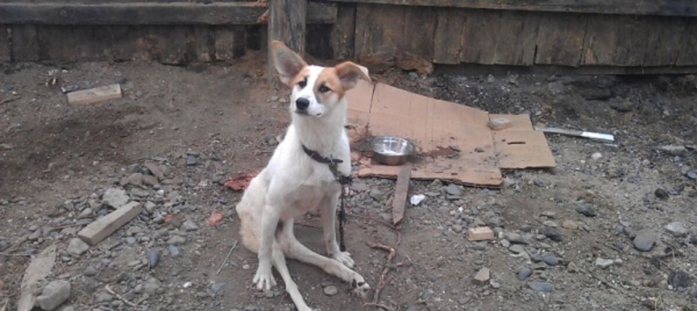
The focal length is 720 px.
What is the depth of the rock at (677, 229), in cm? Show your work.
Endpoints: (668, 223), (685, 235)
True size: about 13.3 cm
Size in pixels = sqrt((685 - 668)^2 + (235 - 223)^2) = 21 px
Distance from the camera = focal length * true size / size in pixels = 720 * 13.3 / 21 = 456.0 cm
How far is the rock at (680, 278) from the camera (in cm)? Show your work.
Endpoints: (667, 278), (694, 278)
True size: about 15.0 cm
Size in pixels = 694 - 667 = 27 px
Distance from the camera = focal length * true size / size in pixels = 720 * 15.0 / 27 = 400.0 cm
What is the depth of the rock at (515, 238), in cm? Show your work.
Endpoints: (504, 237), (525, 239)
True size: about 12.8 cm
Size in pixels = sqrt((525 - 504)^2 + (239 - 237)^2) = 21 px
Distance from the camera = focal length * true size / size in pixels = 720 * 12.8 / 21 = 438.9 cm
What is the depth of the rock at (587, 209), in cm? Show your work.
Endpoints: (576, 206), (596, 214)
True size: about 13.7 cm
Size in pixels = sqrt((596 - 576)^2 + (214 - 206)^2) = 22 px
Distance from the camera = focal length * true size / size in pixels = 720 * 13.7 / 22 = 448.4 cm
